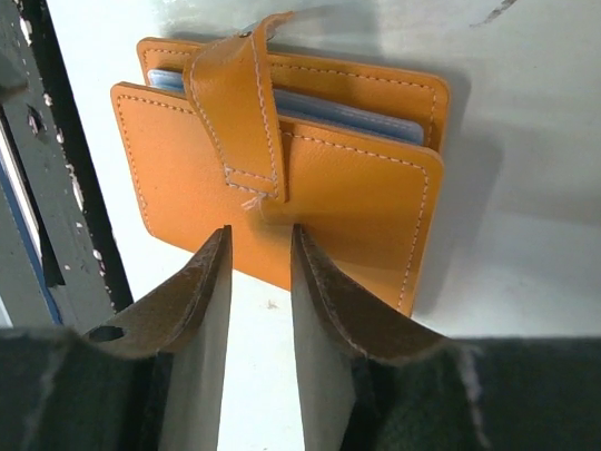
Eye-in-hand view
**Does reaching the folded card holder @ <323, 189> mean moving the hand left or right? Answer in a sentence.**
In the photo, the folded card holder @ <323, 189> is found to the right of the gripper.

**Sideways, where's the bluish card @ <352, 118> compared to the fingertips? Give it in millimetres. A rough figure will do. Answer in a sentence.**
Seen from the wrist camera, the bluish card @ <352, 118> is offset from the fingertips by 25 mm to the right.

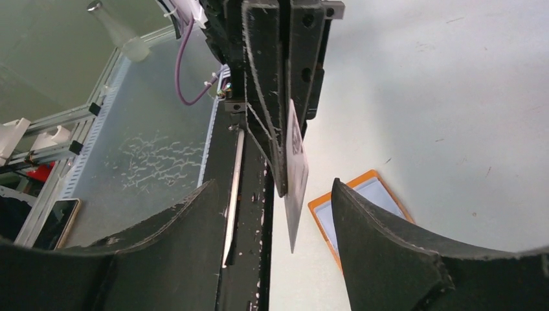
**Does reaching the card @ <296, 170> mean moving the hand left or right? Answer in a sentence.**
In the photo, the card @ <296, 170> is found to the right of the gripper.

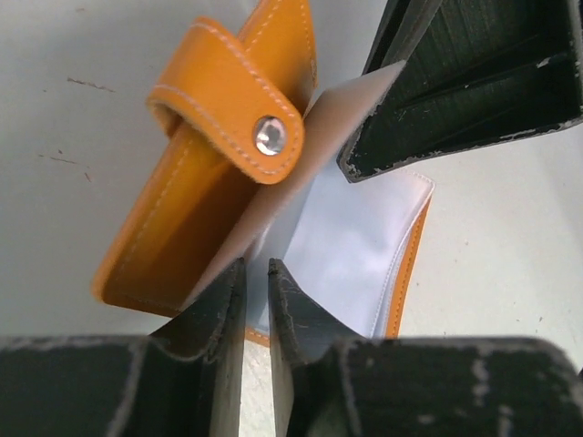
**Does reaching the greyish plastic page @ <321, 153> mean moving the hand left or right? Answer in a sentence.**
In the photo, the greyish plastic page @ <321, 153> is found to the right of the gripper.

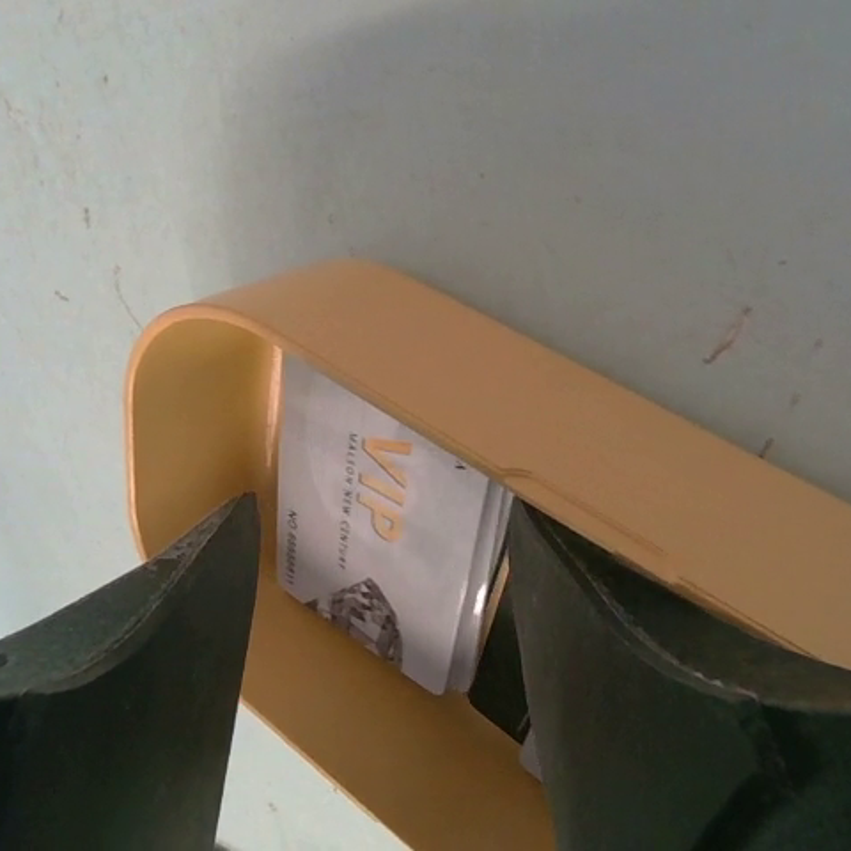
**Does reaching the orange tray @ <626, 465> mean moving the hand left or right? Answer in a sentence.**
In the photo, the orange tray @ <626, 465> is found to the right of the gripper.

